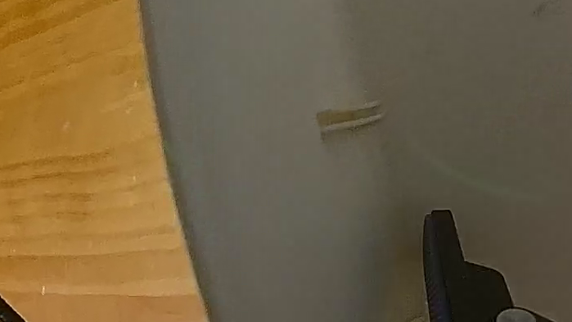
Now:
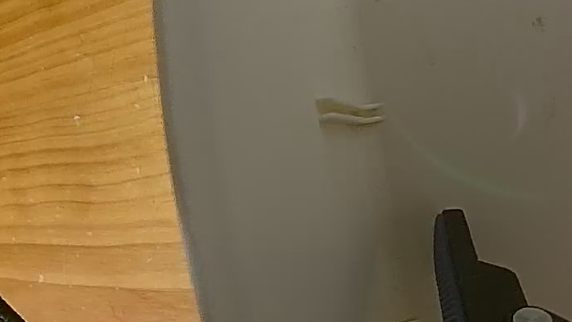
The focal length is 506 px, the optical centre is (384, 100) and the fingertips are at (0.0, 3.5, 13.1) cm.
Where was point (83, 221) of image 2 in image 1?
[83, 231]
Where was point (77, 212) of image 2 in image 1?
[75, 223]
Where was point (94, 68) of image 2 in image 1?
[82, 74]
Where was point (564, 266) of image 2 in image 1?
[570, 262]
